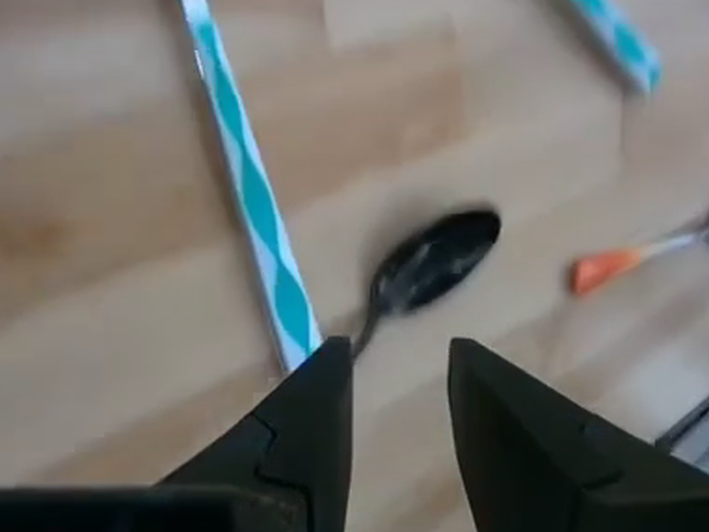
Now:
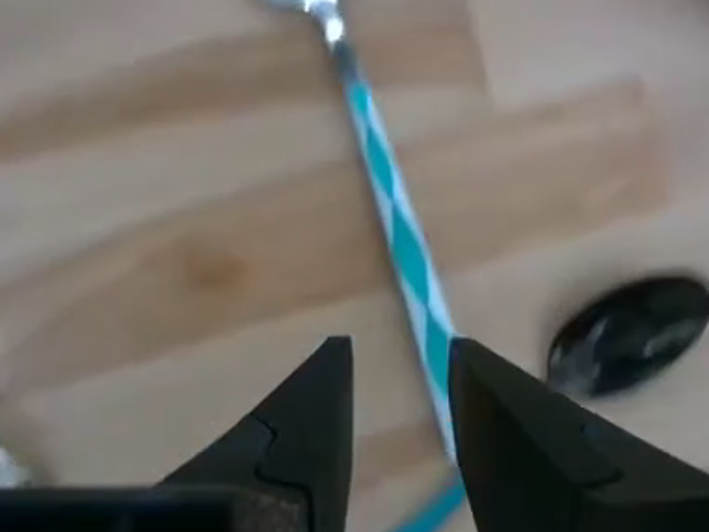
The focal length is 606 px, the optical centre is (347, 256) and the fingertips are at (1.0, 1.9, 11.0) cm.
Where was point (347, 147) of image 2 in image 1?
[181, 80]
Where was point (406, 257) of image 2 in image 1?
[256, 206]
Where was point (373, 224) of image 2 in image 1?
[215, 170]
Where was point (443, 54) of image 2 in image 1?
out of view
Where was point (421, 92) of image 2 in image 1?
[261, 21]
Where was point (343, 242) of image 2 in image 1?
[181, 191]
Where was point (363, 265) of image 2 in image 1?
[204, 214]
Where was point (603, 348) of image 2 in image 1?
[422, 272]
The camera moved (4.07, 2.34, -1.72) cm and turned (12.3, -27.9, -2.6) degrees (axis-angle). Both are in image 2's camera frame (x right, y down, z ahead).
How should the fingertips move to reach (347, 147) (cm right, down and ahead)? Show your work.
Same point in image 1: (181, 80)
Lens distortion: small
With the camera's turn undone = (181, 80) rotated by (-12.3, 27.9, 2.6) degrees = (489, 218)
Shift in x = 489 - 347 = 142 px
Pixels from centre = 489 - 347 = 142 px
Depth = (focal length × move right - pixels from centre × move ahead) / shift = (606 × 4.07 - 142 × (-1.72)) / 142 = (2466.42 - (-244.24)) / 142 = 2710.66 / 142 = 19.1 cm
Right of the camera = (x - centre x) × depth / focal length = (347 - 347) × 19.1 / 606 = 0.0 cm
Down from the camera = (y - centre y) × depth / focal length = (147 - 256) × 19.1 / 606 = -3.4 cm
From the fingertips = (right, down, depth) - fingertips = (0.0, -3.4, 19.1) - (1.0, 1.9, 11.0) = (-1.0, -5.3, 8.1) cm
Would closing now pinch that exact spot? no
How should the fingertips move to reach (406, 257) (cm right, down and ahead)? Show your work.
Same point in image 1: (256, 206)
Lens distortion: small
With the camera's turn undone = (256, 206) rotated by (-12.3, 27.9, 2.6) degrees = (561, 343)
Shift in x = 561 - 406 = 155 px
Pixels from centre = 561 - 347 = 214 px
Depth = (focal length × move right - pixels from centre × move ahead) / shift = (606 × 4.07 - 214 × (-1.72)) / 155 = (2466.42 - (-368.08)) / 155 = 2834.5 / 155 = 18.3 cm
Right of the camera = (x - centre x) × depth / focal length = (406 - 347) × 18.3 / 606 = 1.8 cm
Down from the camera = (y - centre y) × depth / focal length = (257 - 256) × 18.3 / 606 = 0.0 cm
From the fingertips = (right, down, depth) - fingertips = (1.8, 0.0, 18.3) - (1.0, 1.9, 11.0) = (0.8, -1.9, 7.3) cm
Would closing now pinch that exact spot? no
